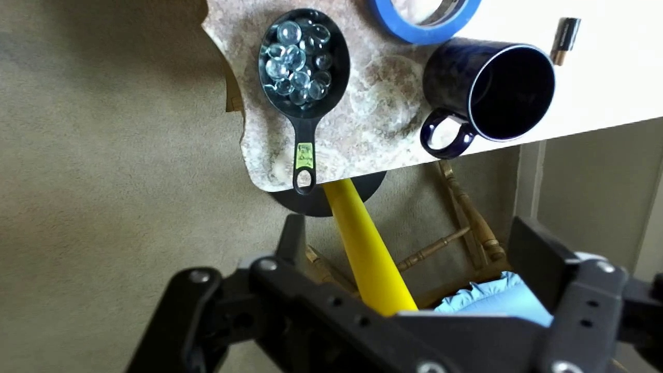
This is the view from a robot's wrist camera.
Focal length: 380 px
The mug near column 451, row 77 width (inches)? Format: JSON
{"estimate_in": 3}
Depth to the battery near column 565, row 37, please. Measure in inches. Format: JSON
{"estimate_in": 16}
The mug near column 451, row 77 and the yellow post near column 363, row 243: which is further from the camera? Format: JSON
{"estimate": "yellow post"}
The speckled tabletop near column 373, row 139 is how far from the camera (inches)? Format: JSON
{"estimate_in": 16}
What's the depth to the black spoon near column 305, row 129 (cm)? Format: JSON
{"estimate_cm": 35}
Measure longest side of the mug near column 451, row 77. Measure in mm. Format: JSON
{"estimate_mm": 116}
